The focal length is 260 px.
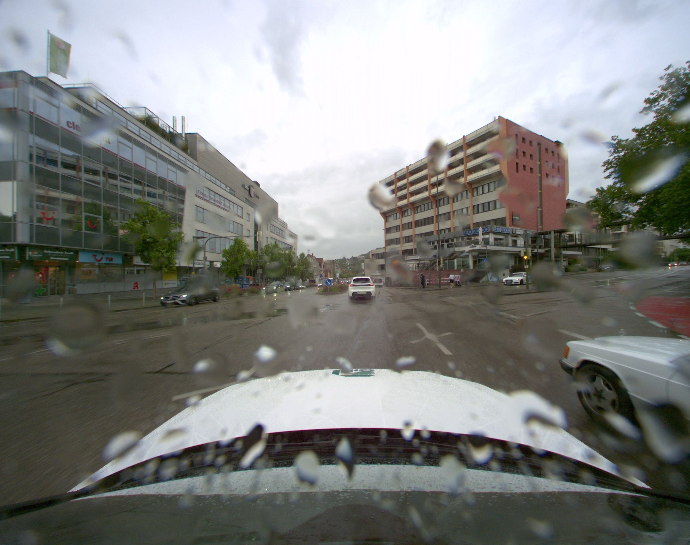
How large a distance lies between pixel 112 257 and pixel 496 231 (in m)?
53.0

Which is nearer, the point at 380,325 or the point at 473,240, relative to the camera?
the point at 380,325

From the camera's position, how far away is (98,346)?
6064 mm

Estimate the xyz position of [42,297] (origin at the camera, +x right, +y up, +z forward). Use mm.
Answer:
(-24502, -2083, 20588)

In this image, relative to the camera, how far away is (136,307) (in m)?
17.3

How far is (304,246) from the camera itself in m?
22.2

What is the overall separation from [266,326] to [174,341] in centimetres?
234

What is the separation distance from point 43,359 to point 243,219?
51615 mm

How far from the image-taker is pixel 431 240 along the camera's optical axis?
57332mm

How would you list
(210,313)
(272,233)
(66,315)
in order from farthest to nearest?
(272,233), (66,315), (210,313)

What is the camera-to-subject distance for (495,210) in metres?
50.9

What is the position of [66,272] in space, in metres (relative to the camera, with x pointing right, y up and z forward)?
(-24.57, -0.11, 22.38)

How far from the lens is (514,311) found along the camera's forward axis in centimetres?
977

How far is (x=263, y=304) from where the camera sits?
14.9 meters

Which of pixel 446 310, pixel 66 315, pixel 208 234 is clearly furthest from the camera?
pixel 208 234

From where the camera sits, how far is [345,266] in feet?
74.5

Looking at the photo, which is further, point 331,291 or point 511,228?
point 511,228

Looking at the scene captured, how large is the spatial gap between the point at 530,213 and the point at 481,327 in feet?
187

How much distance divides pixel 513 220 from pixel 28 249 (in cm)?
6215

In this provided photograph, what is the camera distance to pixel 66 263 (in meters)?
22.3

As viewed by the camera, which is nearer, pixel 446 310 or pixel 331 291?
pixel 446 310

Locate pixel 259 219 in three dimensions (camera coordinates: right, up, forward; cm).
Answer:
(-2261, 1279, 6489)

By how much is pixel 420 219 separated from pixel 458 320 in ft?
211
